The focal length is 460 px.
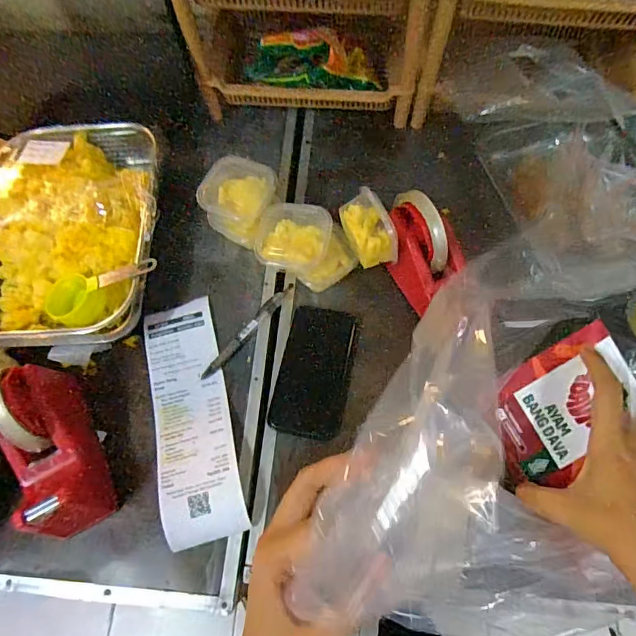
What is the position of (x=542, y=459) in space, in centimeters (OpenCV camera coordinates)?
(16.7, 10.5, 34.5)

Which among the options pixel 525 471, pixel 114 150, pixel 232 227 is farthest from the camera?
pixel 114 150

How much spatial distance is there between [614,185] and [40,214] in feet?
2.18

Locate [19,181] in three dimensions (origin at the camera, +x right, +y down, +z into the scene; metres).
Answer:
(-0.360, -0.165, 0.557)

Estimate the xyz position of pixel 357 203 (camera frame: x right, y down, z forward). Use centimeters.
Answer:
(4.3, -12.5, 50.6)

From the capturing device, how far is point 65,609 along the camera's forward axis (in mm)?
1119

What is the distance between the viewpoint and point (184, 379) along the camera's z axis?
1.685ft

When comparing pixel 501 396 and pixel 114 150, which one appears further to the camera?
pixel 114 150

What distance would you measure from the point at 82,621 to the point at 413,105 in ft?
4.34

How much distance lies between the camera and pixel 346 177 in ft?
2.08

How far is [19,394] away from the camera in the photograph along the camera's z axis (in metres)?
0.43

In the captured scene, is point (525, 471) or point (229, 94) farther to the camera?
point (229, 94)

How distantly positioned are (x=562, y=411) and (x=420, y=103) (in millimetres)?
451

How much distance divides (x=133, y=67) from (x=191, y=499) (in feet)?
2.38

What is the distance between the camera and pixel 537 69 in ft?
1.89

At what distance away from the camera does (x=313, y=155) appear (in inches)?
25.39

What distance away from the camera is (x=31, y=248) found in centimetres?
53.1

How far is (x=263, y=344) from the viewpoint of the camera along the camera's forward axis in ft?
1.73

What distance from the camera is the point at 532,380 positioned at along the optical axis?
1.141 feet

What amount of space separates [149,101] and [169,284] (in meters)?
0.45

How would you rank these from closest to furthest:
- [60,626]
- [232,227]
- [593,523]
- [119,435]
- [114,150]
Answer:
[593,523]
[119,435]
[232,227]
[114,150]
[60,626]

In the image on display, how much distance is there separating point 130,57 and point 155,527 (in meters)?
0.74
